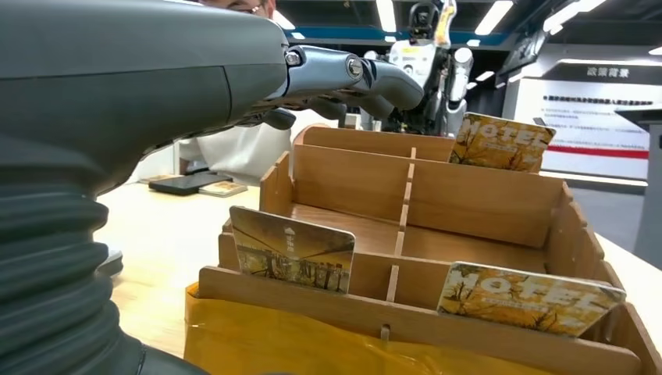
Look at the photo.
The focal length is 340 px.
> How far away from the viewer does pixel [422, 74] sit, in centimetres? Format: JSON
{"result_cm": 176.0}
